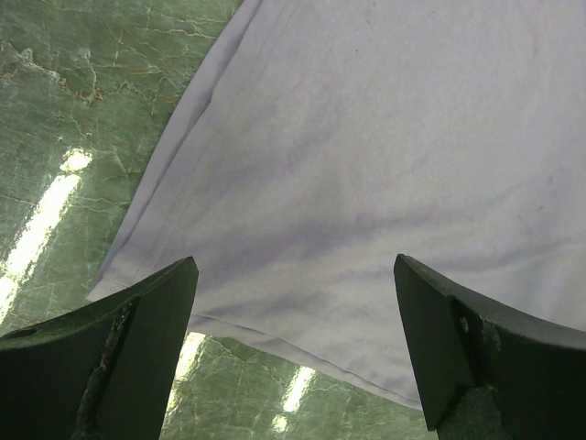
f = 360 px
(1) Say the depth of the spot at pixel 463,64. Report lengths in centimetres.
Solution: 29.9 centimetres
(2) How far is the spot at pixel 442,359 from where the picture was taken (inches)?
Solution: 3.9 inches
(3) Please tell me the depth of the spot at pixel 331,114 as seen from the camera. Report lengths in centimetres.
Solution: 25.1 centimetres
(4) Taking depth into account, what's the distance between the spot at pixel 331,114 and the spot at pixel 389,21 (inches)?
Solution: 3.4 inches
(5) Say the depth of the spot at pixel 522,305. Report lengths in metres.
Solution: 0.369 metres
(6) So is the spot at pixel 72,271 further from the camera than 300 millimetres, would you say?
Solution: no
